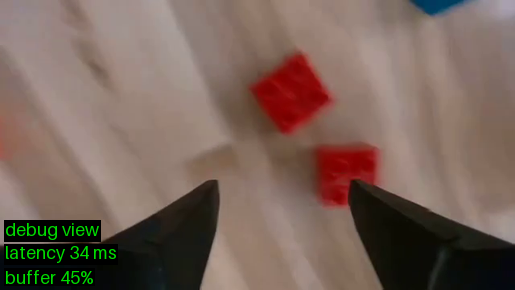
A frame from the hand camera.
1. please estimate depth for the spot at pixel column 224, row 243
16.6 cm
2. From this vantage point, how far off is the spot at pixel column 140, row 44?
14.2 cm
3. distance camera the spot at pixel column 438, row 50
14.8 cm
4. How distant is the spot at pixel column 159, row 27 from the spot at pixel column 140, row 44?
1.4 cm
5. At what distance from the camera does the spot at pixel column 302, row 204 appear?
16.3 cm
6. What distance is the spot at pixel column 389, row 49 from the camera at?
14.7 cm
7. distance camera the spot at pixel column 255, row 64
14.6 cm
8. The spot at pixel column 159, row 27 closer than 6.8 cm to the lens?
No
